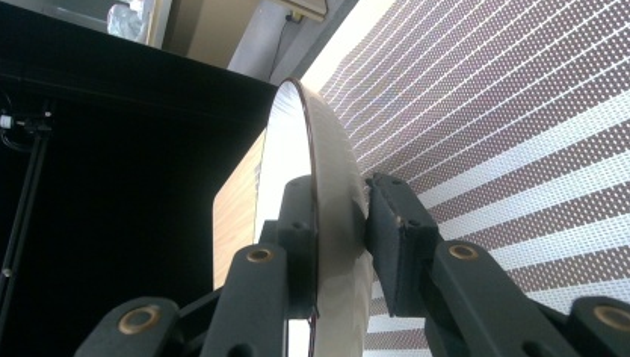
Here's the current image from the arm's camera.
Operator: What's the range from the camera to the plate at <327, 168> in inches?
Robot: 3.9 in
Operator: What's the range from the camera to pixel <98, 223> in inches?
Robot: 45.1 in
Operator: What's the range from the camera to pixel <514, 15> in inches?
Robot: 6.8 in
